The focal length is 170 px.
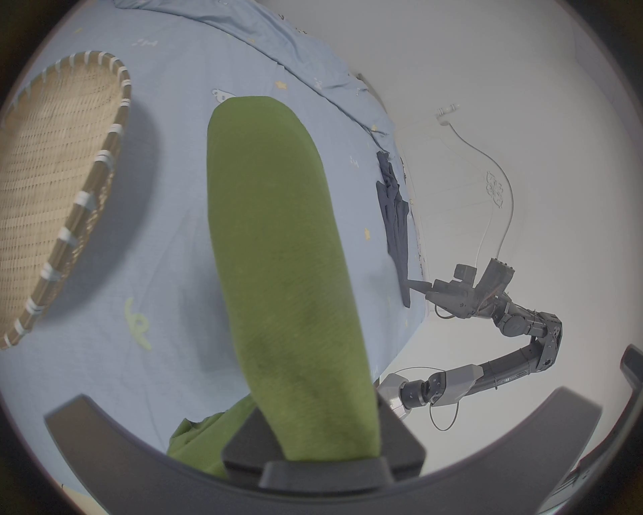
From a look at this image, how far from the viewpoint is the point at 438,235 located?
94.8 cm

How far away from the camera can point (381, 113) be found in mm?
711

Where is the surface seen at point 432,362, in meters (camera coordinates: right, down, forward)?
(0.756, 0.711, 0.940)

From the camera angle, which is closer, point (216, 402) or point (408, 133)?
point (216, 402)

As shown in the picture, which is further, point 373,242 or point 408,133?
point 408,133

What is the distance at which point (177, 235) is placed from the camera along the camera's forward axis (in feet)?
0.513

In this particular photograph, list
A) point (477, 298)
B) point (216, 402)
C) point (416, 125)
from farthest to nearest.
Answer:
point (416, 125) → point (477, 298) → point (216, 402)

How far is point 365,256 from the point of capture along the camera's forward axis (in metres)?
0.460

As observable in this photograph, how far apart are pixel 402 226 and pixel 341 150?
48.2 centimetres

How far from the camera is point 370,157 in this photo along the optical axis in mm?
641

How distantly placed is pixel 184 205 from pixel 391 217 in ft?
2.149

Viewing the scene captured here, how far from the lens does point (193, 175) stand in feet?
0.566

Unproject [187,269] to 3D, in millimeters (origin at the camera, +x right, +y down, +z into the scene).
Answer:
(-146, 13, 161)

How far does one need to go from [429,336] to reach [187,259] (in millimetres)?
1292

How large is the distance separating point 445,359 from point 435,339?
165 mm

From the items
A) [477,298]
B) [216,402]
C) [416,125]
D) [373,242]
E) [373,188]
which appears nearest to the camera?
[216,402]

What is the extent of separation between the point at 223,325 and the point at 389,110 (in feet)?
6.012

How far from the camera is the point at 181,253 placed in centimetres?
15.8

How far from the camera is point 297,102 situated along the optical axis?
342 mm

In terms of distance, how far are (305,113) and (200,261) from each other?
1.394ft

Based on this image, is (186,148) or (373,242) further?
(373,242)

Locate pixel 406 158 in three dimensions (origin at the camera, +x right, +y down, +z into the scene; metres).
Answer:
(0.622, -0.724, 1.091)

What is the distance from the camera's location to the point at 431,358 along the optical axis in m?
0.951
